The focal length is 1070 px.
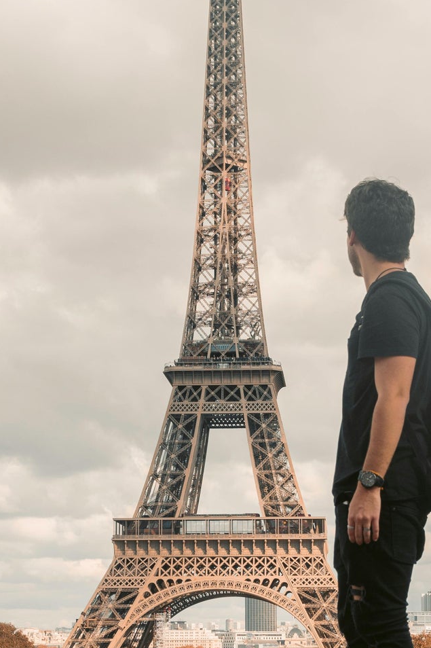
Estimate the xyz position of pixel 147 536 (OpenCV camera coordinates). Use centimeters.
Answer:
(-483, 1523, 7593)

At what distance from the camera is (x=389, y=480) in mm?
5813

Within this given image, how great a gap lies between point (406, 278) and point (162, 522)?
237 feet

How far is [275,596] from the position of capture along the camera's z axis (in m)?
73.5

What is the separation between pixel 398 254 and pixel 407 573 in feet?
6.30

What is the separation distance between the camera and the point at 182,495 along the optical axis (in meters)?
77.9

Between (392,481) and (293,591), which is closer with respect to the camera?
(392,481)

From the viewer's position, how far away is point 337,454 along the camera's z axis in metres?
6.26

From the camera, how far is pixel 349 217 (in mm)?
6590

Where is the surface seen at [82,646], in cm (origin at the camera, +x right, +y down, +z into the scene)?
(-924, 2248, 7372)

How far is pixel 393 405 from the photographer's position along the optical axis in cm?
573

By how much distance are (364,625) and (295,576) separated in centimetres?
7009

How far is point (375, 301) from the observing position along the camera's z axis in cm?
604

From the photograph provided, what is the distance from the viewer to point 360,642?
5.86 meters

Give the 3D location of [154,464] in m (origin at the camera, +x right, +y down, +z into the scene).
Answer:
(-4.51, 10.53, 79.08)

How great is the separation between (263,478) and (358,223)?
236 ft

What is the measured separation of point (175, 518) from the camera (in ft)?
253

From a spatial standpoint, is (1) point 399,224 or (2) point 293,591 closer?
(1) point 399,224

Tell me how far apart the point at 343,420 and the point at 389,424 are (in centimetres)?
59

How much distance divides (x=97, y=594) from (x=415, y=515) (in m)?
72.8

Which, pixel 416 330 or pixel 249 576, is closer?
pixel 416 330
